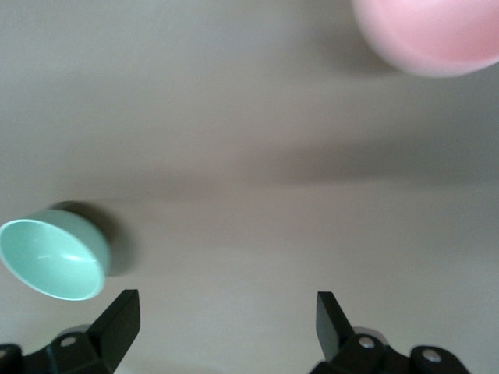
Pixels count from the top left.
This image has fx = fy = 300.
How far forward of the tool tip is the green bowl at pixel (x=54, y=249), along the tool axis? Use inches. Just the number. 9.5
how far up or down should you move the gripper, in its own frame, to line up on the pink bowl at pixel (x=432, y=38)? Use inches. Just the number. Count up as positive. 6.4
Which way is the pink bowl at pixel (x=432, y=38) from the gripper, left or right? right
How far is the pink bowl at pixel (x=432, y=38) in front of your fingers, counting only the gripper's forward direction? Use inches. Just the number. 2.9
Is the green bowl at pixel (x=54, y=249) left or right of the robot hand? left
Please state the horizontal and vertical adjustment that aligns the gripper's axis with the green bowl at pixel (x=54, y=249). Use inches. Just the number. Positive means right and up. [-10.0, -2.0]
